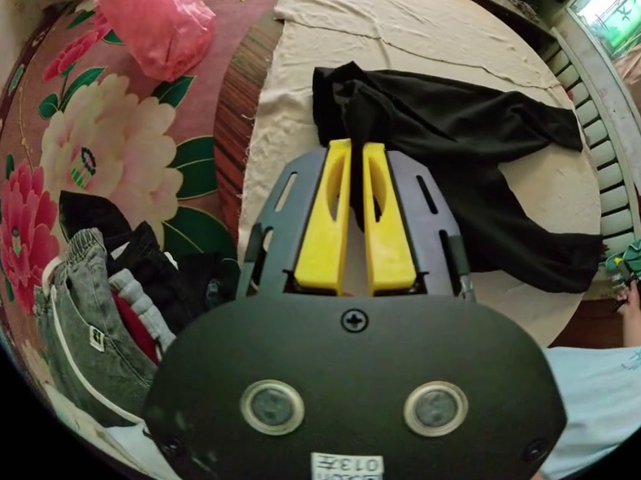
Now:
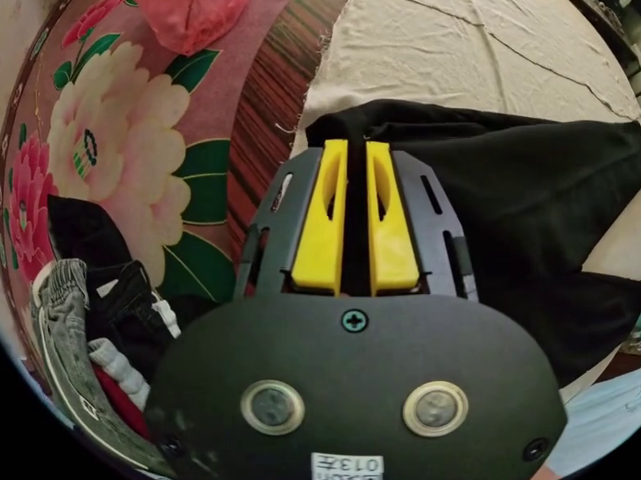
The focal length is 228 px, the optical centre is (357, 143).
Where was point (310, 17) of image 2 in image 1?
[258, 48]
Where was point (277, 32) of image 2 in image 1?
[237, 60]
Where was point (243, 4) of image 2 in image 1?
[208, 40]
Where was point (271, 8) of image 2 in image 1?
[230, 43]
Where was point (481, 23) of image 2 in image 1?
[379, 36]
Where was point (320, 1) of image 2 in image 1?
[264, 36]
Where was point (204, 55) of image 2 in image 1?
[182, 80]
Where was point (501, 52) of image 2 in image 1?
[396, 55]
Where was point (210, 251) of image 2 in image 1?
[200, 216]
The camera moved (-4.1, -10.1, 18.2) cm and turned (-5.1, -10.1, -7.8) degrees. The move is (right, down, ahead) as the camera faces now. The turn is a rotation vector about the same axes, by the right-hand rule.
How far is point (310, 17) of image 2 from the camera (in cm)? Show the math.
Same point in image 1: (258, 48)
Lens distortion: too large to triangulate
Estimated depth ~ 35.1 cm
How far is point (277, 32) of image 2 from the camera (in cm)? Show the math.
Same point in image 1: (237, 60)
Lens distortion: too large to triangulate
Estimated depth ~ 33.3 cm
